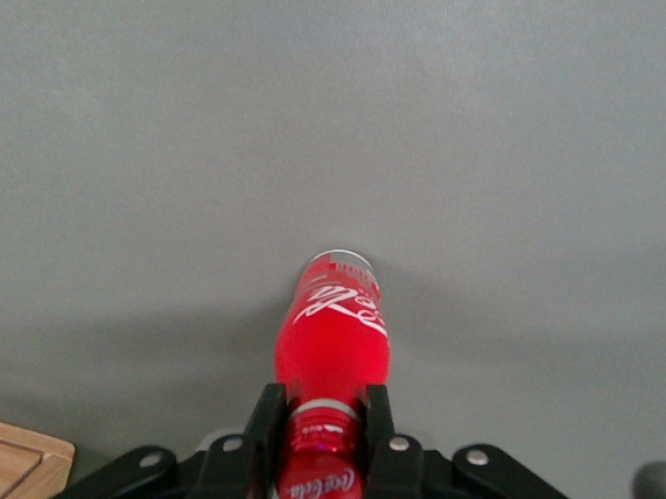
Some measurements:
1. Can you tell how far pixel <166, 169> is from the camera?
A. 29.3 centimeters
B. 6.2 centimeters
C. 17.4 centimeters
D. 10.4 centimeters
A
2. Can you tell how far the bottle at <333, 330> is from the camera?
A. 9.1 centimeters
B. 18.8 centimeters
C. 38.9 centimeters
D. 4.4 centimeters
B
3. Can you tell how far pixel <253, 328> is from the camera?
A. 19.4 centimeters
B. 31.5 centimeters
B
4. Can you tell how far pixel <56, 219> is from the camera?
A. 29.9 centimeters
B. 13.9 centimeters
A
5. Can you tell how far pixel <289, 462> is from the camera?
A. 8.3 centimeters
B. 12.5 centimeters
B
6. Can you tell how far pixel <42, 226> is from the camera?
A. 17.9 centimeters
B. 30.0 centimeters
B
